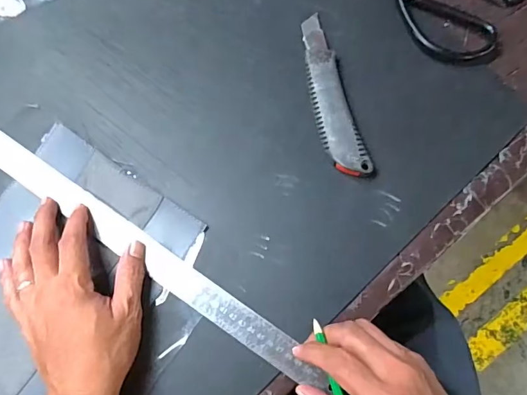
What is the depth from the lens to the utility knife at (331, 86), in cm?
40.9
